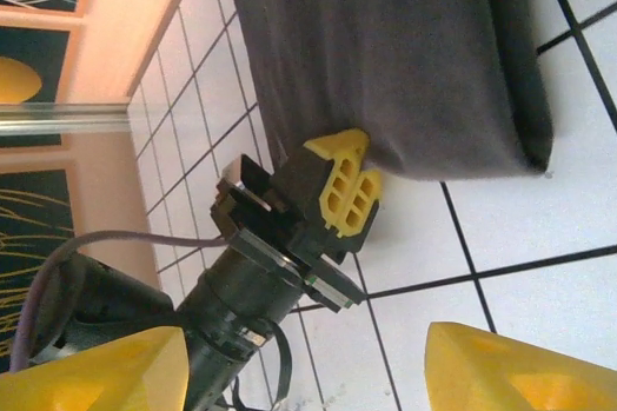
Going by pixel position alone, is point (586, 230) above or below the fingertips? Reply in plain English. Point (586, 230) appears above the fingertips in the frame.
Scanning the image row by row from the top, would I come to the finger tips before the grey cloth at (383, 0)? No.
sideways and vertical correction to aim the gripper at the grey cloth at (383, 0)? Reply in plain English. The alignment correction needed for the grey cloth in the end effector's frame is 1.8 inches to the right and 1.8 inches up.
